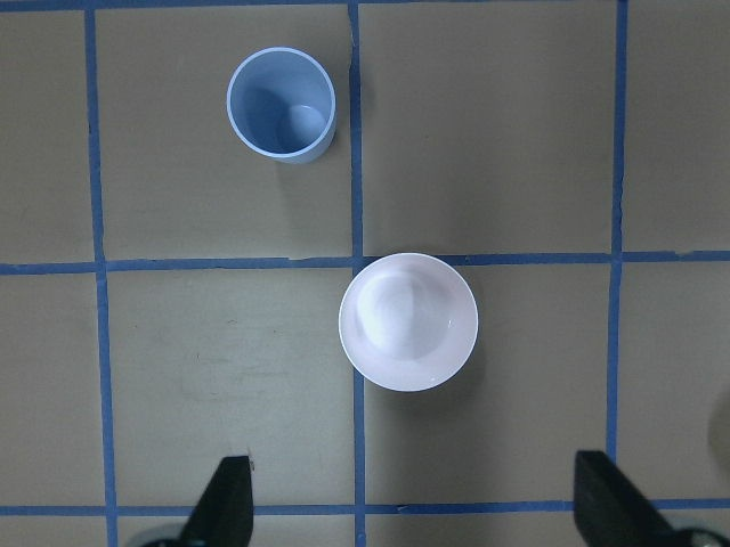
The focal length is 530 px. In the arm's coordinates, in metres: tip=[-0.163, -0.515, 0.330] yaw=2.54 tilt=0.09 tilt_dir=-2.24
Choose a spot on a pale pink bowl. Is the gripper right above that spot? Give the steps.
Pale pink bowl: at (407, 323)
Where the gripper would land: (382, 328)
Offset right in the image ≈ 0.024 m
Offset up in the image ≈ 0.004 m
Image right, in the arm's axes = (cos(yaw), sin(yaw)) = (cos(2.54), sin(2.54)) = (-0.824, 0.566)
Image up, in the arm's axes = (-sin(yaw), cos(yaw)) = (-0.566, -0.824)
Move = offset right × image right + offset up × image up = 0.024 × (-0.824, 0.566) + 0.004 × (-0.566, -0.824) = (-0.022, 0.010) m
New position = tip + move = (-0.163, -0.515) + (-0.022, 0.010) = (-0.185, -0.505) m
Length of the move = √((-0.022)² + 0.010²) = 0.024 m
Lined up (within 0.02 m)? 0.024 ≥ 0.02, so no
